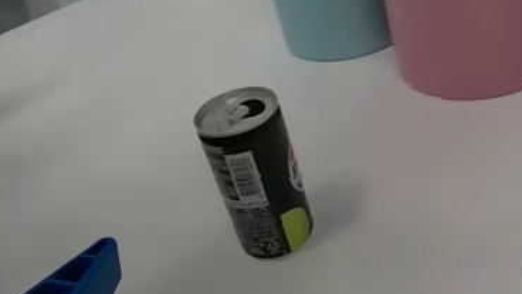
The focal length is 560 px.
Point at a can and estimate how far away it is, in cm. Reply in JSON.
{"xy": [248, 145], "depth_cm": 32.4}
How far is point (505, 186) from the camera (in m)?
0.383
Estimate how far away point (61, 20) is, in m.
0.950
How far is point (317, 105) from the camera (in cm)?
53.1
